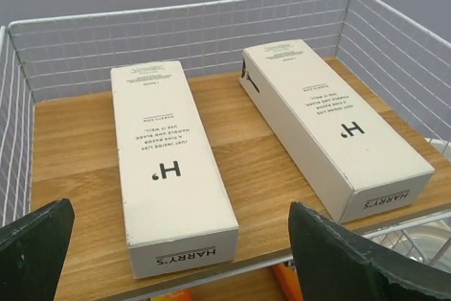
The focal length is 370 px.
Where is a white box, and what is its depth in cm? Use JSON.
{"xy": [362, 169], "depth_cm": 21.4}
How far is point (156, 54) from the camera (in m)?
0.32
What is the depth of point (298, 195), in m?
0.24
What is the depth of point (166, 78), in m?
0.28
